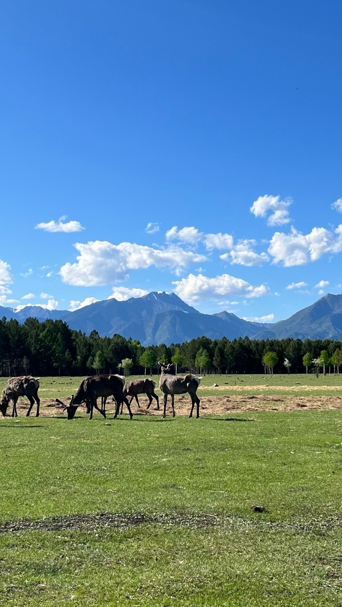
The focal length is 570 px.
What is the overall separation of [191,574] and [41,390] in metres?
58.8

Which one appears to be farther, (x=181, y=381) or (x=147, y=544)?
(x=181, y=381)

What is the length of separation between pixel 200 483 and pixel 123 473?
2362 millimetres

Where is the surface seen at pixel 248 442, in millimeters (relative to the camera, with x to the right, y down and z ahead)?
(2903, 5429, 21529)

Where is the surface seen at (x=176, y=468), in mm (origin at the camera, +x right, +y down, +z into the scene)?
(144, 4941, 16496)

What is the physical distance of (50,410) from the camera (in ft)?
128

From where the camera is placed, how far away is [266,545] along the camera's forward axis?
32.6ft

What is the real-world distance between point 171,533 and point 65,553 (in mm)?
2111

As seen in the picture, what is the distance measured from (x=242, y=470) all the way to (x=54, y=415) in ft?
69.8

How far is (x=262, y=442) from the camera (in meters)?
21.8

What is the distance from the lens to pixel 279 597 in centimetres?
784

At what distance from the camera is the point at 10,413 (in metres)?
37.6

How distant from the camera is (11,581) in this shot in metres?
8.21

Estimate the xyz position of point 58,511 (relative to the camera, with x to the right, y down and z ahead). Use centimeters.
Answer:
(-240, 450, 1191)

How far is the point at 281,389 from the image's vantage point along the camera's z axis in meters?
63.4

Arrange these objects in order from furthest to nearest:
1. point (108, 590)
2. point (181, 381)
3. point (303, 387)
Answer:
point (303, 387) → point (181, 381) → point (108, 590)

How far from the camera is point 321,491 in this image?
45.5 feet

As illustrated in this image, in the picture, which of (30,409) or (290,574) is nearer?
(290,574)

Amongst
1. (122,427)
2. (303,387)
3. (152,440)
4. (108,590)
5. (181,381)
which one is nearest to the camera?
(108,590)

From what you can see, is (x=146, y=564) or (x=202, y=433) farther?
(x=202, y=433)

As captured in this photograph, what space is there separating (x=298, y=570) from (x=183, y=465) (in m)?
8.37

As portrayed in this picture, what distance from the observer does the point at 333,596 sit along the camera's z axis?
786 cm

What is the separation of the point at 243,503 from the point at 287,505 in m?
0.96
